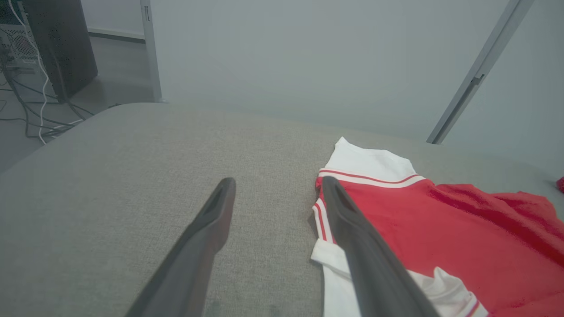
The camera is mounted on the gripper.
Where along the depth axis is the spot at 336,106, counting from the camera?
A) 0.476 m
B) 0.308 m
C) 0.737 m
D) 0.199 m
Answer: C
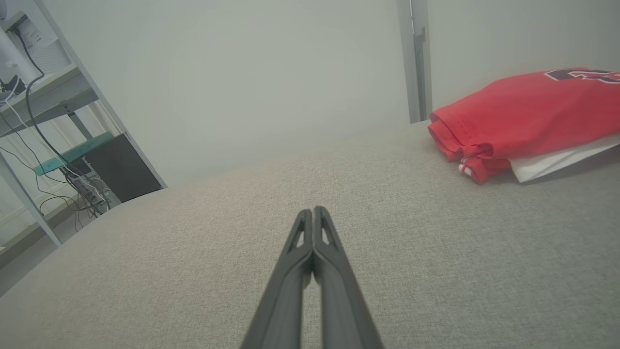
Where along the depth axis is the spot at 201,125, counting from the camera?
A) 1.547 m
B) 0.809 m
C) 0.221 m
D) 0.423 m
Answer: B
